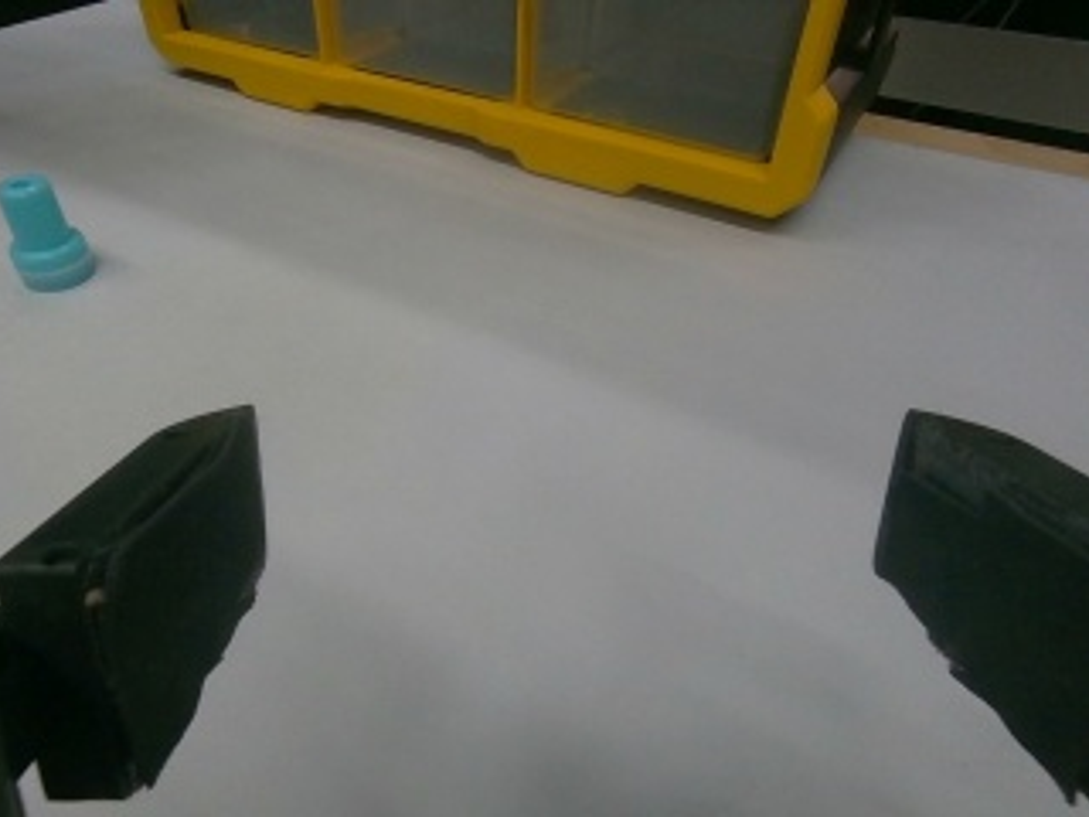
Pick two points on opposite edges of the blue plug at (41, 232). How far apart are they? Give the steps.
Physical size ~ 2.0 cm
Edge pixels: (11, 248), (62, 222)
Apparent size = sqrt((62 - 11)**2 + (248 - 222)**2) = 57 px
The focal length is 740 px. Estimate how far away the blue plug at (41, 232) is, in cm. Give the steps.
Distance from the camera = focal length * physical size / apparent size = 740 * 2.0 / 57 = 26.0 cm
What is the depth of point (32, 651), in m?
0.062
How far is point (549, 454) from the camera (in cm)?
21.3
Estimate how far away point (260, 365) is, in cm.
24.2
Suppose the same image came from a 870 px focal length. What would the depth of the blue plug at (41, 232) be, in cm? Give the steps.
Distance from the camera = focal length * physical size / apparent size = 870 * 2.0 / 57 = 30.5 cm
